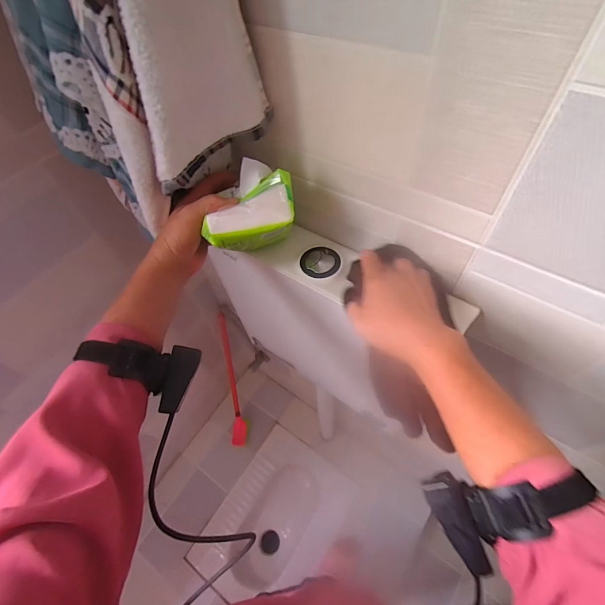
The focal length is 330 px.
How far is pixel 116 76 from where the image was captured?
0.916 ft

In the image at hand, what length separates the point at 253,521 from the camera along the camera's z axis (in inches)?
47.91

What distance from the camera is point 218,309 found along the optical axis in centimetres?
102.9

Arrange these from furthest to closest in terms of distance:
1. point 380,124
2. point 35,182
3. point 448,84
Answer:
point 35,182 > point 380,124 > point 448,84

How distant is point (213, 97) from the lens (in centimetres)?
32.1

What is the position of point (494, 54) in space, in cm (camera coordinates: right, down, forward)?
(13.1, -16.9, 22.7)

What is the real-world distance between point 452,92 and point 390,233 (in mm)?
167

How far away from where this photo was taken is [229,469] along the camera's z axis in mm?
1254

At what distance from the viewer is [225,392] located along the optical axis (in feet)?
4.401

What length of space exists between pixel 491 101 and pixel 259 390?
1.249 meters

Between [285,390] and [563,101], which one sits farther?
[285,390]

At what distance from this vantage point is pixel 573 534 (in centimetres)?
21.8

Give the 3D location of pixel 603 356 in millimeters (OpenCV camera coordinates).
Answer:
(317, 57, 351)

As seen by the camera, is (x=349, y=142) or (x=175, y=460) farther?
(x=175, y=460)

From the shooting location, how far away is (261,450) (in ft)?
4.235

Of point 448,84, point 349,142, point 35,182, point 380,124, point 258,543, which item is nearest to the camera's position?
point 448,84

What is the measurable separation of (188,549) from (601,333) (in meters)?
1.332

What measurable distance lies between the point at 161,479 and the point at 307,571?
608 mm

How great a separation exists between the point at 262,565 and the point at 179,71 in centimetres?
145.1

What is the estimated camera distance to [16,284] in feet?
2.139

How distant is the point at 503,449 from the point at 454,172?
235 millimetres

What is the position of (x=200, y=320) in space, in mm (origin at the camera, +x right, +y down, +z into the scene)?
(-290, 50, 949)

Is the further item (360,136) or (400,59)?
(360,136)
